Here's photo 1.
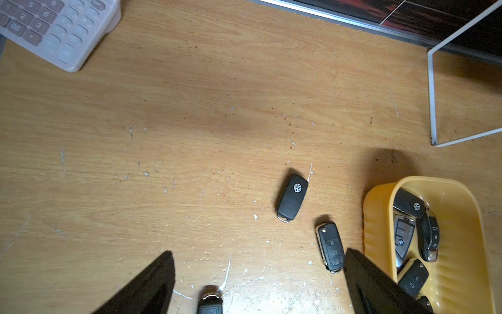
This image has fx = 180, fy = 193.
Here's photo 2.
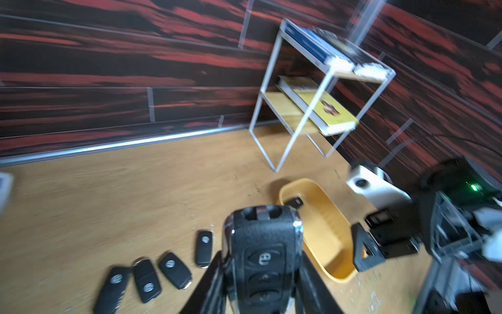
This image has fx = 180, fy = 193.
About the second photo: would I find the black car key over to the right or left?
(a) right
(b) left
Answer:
b
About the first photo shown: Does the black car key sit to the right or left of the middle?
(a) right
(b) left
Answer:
a
